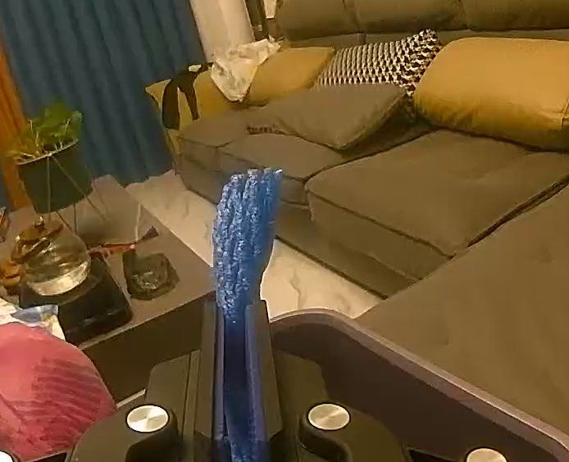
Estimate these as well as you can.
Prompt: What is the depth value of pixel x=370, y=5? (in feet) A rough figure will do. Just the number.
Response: 7

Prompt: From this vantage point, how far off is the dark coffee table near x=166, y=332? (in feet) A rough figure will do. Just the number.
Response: 3

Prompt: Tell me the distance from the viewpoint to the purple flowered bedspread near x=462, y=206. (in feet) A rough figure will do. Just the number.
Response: not visible

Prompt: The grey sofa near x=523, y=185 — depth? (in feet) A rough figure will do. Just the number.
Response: 4

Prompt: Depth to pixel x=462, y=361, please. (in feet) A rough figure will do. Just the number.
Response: 2

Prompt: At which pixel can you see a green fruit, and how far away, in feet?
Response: green fruit not found

